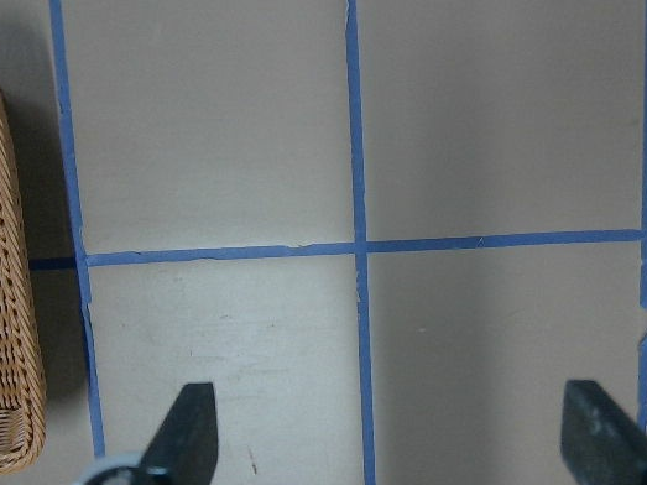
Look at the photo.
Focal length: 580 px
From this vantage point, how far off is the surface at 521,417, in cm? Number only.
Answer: 49.0
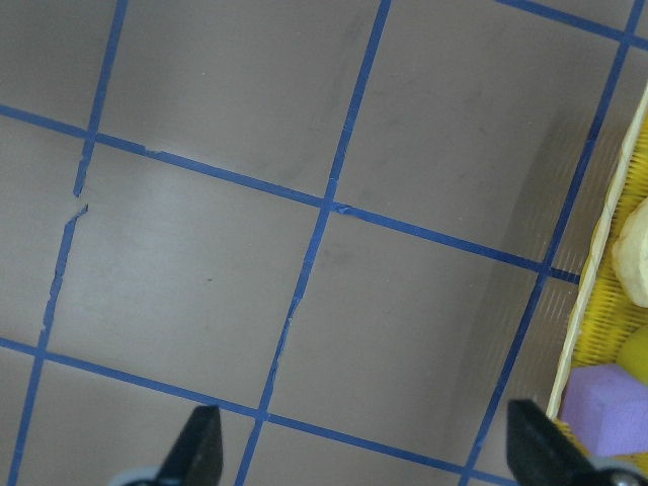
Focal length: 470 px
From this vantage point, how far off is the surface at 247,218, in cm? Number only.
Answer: 47.5
